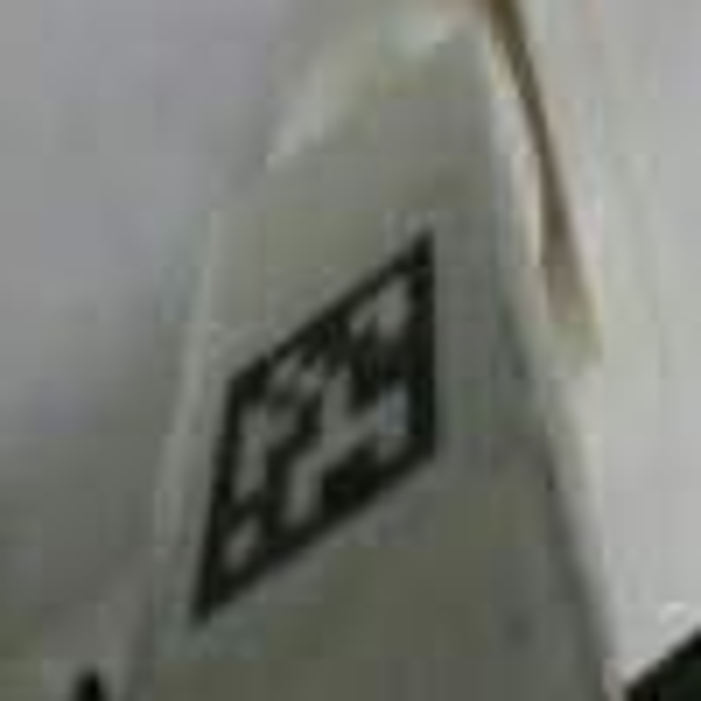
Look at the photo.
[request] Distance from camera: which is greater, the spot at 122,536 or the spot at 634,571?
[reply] spot at 122,536
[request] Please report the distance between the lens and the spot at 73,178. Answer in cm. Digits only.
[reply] 15.9
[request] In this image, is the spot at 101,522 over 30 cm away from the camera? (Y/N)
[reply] N.
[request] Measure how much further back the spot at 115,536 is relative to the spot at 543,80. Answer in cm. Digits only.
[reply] 4.0
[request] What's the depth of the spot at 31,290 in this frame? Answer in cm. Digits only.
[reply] 16.3
